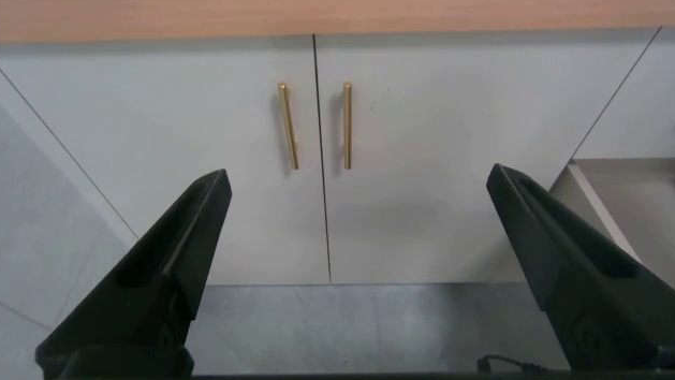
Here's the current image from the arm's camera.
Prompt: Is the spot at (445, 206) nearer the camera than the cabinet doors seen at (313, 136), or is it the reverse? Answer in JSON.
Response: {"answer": "cabinet doors seen at (313, 136)"}

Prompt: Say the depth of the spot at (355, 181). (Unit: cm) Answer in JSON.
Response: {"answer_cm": 57.1}

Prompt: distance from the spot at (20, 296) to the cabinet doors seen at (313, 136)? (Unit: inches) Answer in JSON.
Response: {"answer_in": 19.2}

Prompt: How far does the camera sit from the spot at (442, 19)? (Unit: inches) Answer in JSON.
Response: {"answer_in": 14.7}

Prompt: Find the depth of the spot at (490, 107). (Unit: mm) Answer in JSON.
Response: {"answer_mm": 466}

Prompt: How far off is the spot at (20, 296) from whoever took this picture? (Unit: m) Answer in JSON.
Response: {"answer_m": 0.503}

